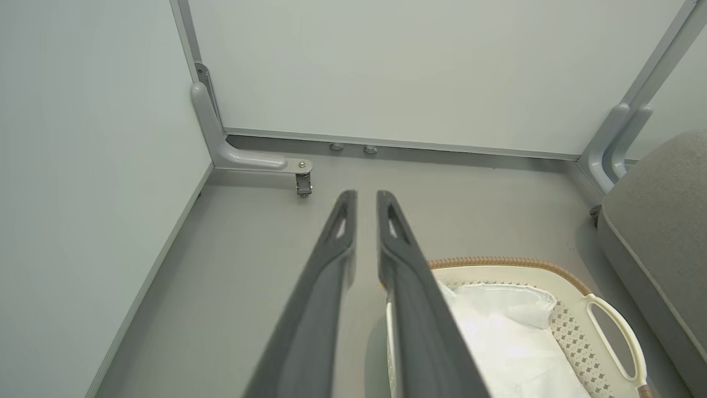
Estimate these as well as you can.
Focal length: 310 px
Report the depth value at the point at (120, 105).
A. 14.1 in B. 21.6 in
A.
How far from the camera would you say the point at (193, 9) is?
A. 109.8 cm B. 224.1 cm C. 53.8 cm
C.
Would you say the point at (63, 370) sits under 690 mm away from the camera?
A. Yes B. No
A.
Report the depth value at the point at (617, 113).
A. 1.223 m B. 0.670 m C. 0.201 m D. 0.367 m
B.
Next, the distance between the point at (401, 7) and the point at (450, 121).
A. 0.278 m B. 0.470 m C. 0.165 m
A.
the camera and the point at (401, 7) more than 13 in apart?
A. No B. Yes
B.
